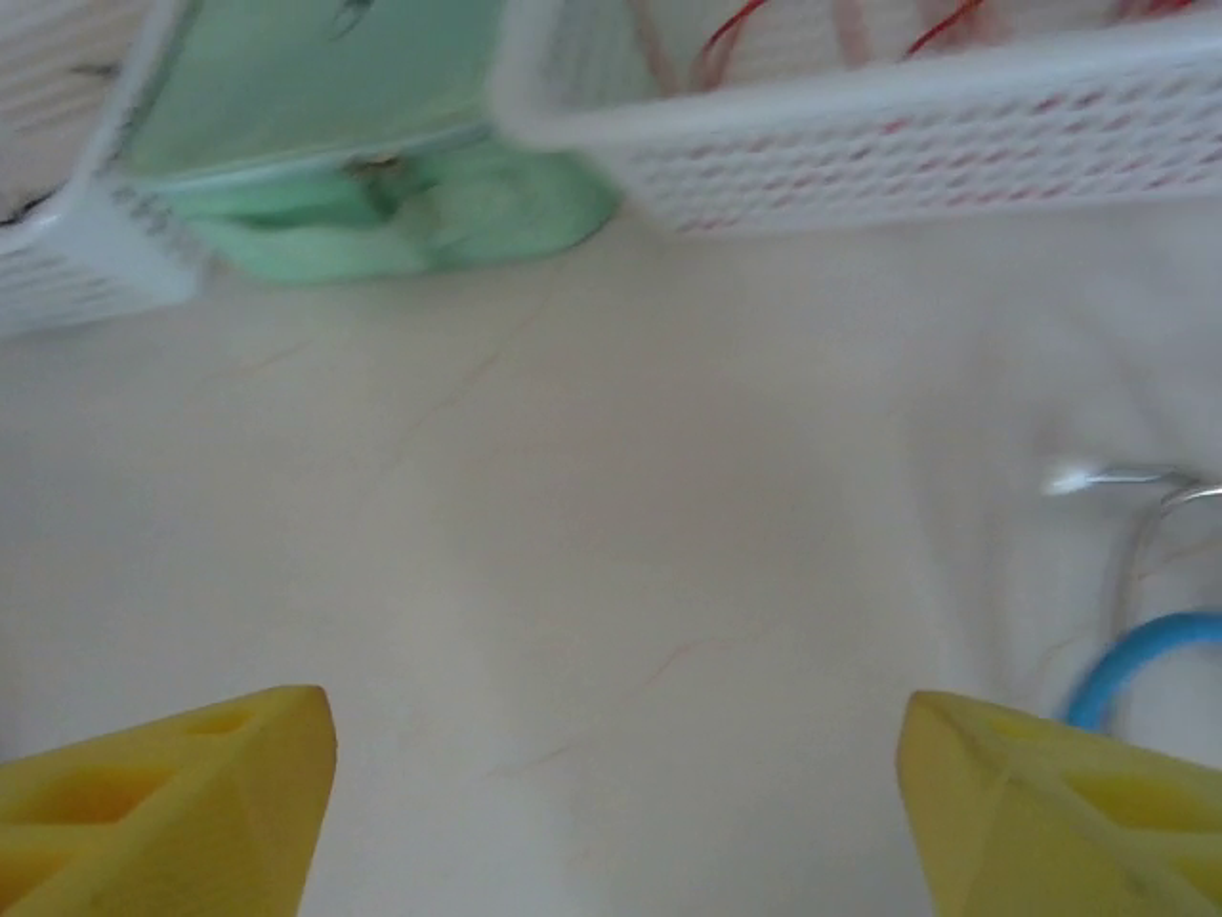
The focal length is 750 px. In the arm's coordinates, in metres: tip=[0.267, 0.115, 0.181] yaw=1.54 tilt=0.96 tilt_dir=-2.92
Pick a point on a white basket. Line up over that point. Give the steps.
White basket: at (1075, 113)
Spot straight below the gripper: (796, 785)
Error right in the image ~ 0.108 m
Error up in the image ~ 0.173 m
Image right, in the arm's axes = (cos(yaw), sin(yaw)) = (cos(1.54), sin(1.54)) = (0.031, 1.000)
Image up, in the arm's axes = (-sin(yaw), cos(yaw)) = (-1.000, 0.031)
Move = error right * image right + error up * image up = 0.108 * (0.031, 1.000) + 0.173 * (-1.000, 0.031) = (-0.170, 0.113) m
New position = tip + move = (0.267, 0.115) + (-0.170, 0.113) = (0.097, 0.228) m
Length of the move = sqrt((-0.170)**2 + 0.113**2) = 0.204 m
Already lined up (within 0.02 m)? 0.204 >= 0.02, so no
